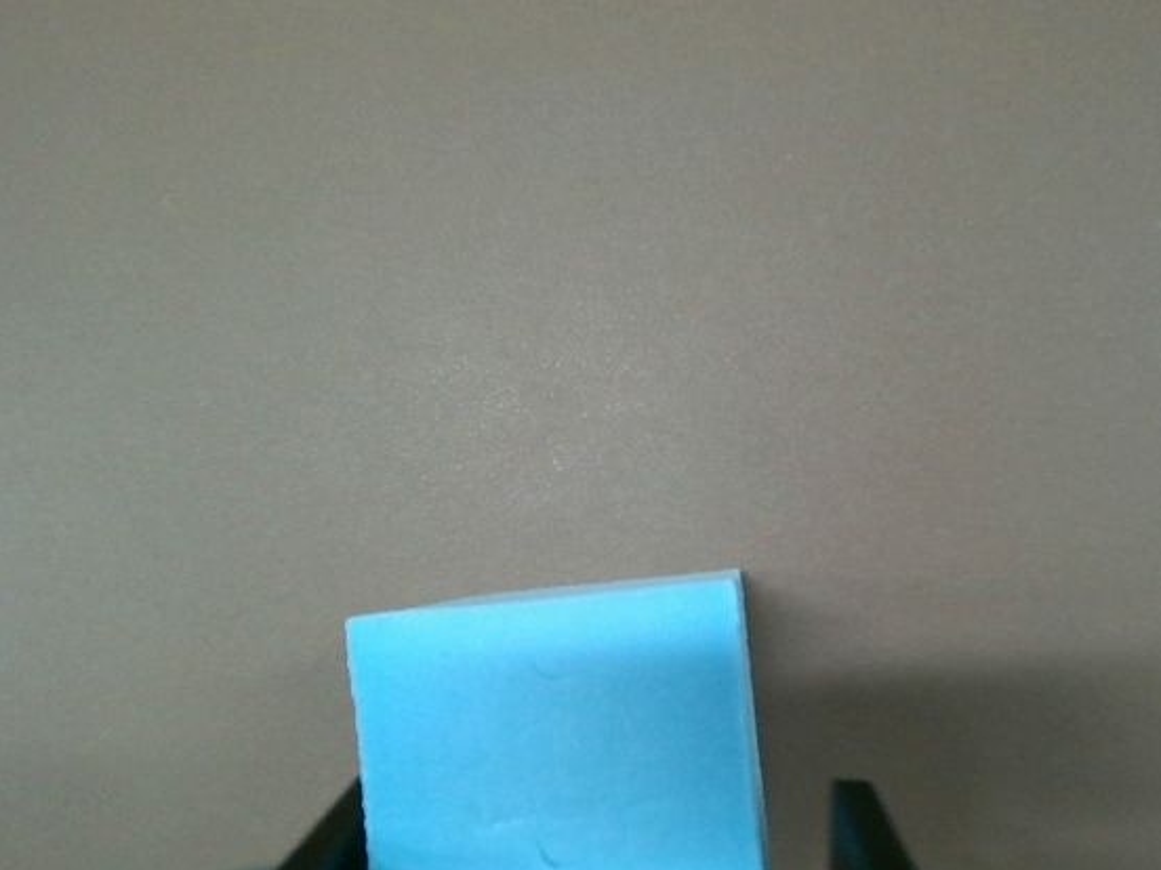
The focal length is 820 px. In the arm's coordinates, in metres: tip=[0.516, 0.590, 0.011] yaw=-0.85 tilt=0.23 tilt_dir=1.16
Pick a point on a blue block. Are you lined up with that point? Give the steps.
Blue block: pixel (566, 797)
Spot straight below the gripper: (622, 803)
Offset right in the image ≈ 0.000 m
Offset up in the image ≈ 0.013 m
Image right, in the arm's axes = (cos(yaw), sin(yaw)) = (cos(-0.85), sin(-0.85)) = (0.660, -0.751)
Image up, in the arm's axes = (-sin(yaw), cos(yaw)) = (0.751, 0.660)
Move = offset right × image right + offset up × image up = 0.000 × (0.660, -0.751) + 0.013 × (0.751, 0.660) = (0.010, 0.009) m
Goal = tip + move = (0.516, 0.590) + (0.010, 0.009) = (0.526, 0.599) m
Distance to move = √(0.010² + 0.009²) = 0.013 m
Lined up (within 0.02 m)? 0.013 < 0.02, so yes
